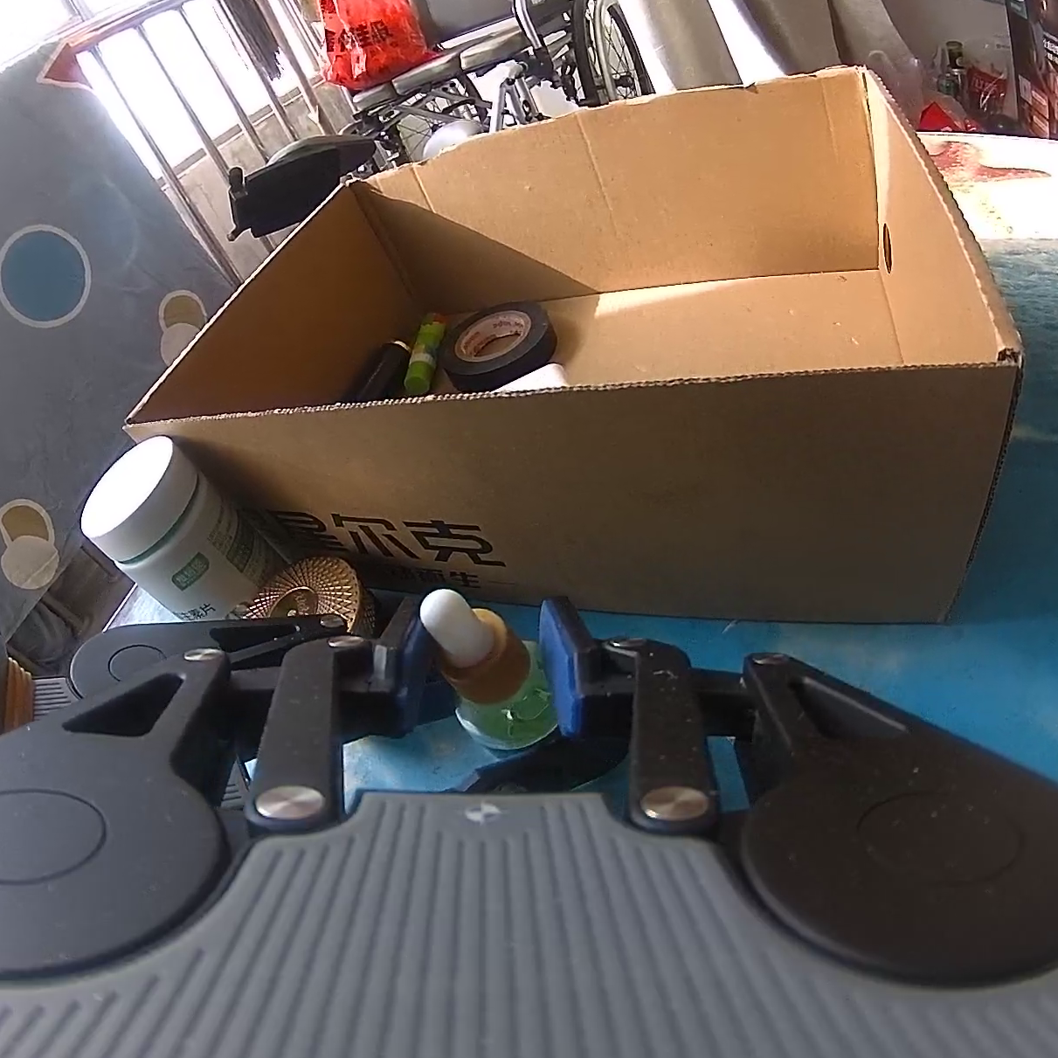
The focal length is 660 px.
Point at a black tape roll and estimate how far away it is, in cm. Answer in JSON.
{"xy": [509, 328], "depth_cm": 38.3}
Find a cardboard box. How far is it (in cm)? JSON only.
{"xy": [796, 482], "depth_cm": 14.8}
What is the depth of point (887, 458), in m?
0.131
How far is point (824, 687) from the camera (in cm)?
7.5
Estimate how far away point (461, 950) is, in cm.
3.8
